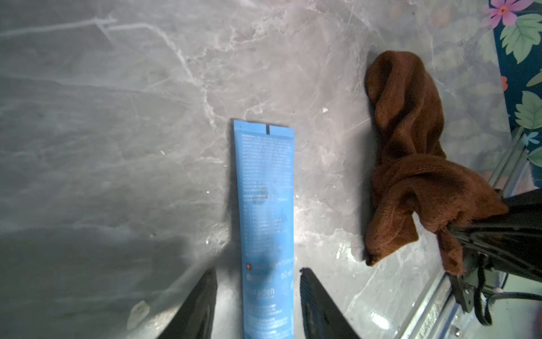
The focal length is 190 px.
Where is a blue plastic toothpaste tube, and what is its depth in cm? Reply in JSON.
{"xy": [264, 143], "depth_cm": 11.8}
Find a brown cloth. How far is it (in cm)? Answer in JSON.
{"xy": [420, 182], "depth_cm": 14.6}
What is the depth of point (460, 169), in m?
0.13
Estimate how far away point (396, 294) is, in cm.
19.9
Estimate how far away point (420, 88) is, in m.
0.17
